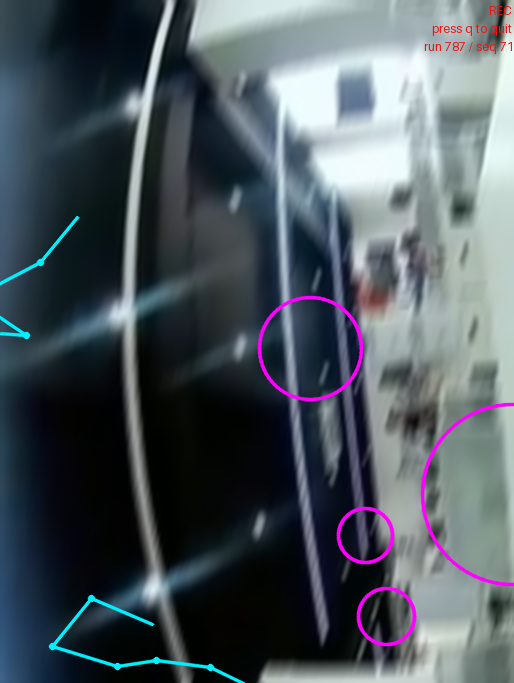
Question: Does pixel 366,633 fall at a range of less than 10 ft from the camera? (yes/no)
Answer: No.

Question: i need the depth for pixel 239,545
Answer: Approximately 13.8 ft.

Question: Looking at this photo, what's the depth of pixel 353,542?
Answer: Maybe 17.0 ft.

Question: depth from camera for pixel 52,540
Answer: Roughly 8.0 ft.

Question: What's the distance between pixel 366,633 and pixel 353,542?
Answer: ~3.6 ft

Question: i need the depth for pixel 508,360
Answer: It's about 2.8 ft away.

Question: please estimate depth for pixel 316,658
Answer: 15.8 ft or so.

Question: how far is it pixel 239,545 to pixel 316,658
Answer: That's roughly 6.7 ft.

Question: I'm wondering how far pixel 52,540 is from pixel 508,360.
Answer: Best guess: 8.2 ft.

